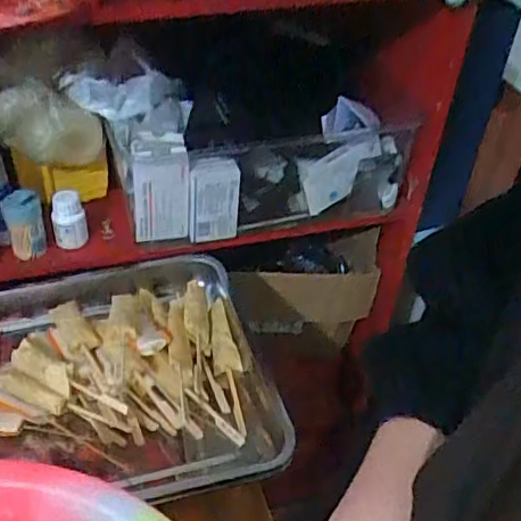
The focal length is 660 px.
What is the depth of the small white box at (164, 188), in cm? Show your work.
Endpoints: (161, 136), (160, 241)
Real size ≈ 13.6 cm
Size in pixels = √((161 − 160)² + (241 − 136)²) = 105 px
Distance = focal length × real size ÷ size in pixels = 660 × 13.6 ÷ 105 = 85.5 cm
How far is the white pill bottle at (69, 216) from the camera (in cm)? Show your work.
Endpoints: (63, 189), (73, 250)
Real size ≈ 8.0 cm
Size in pixels = √((73 − 63)² + (250 − 189)²) = 62 px
Distance = focal length × real size ÷ size in pixels = 660 × 8.0 ÷ 62 = 85.2 cm
